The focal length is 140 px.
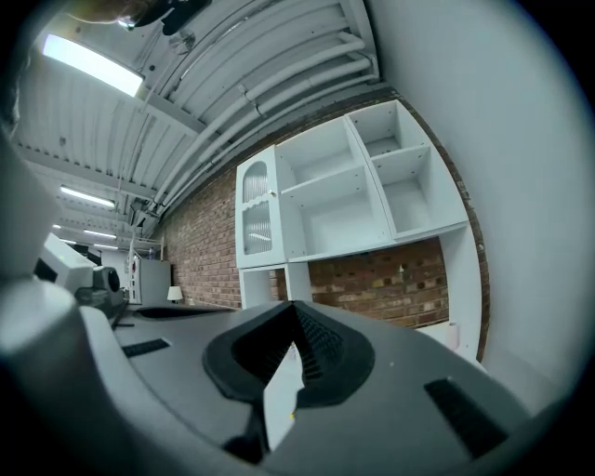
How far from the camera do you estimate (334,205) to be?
76.0cm

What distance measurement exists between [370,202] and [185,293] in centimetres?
229.8

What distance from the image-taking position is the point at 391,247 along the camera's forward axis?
64.0 centimetres

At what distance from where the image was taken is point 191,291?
56.68 inches

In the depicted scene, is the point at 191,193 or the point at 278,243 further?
the point at 191,193

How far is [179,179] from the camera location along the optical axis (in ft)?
5.045

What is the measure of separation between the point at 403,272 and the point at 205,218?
6.161 ft

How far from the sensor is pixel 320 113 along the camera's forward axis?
1000mm

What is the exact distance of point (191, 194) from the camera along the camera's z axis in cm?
187.1

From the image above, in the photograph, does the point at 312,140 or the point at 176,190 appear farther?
the point at 176,190

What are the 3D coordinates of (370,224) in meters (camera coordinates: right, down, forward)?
(0.374, -0.036, 0.657)

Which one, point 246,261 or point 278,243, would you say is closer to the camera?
point 278,243

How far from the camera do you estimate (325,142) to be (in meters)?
0.712

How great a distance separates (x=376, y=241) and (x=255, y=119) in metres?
1.354

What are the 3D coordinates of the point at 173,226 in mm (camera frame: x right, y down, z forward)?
(-2235, -95, 2063)

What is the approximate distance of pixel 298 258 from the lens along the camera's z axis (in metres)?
0.547

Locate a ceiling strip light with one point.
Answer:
(88, 65)

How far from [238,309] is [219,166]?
1649mm
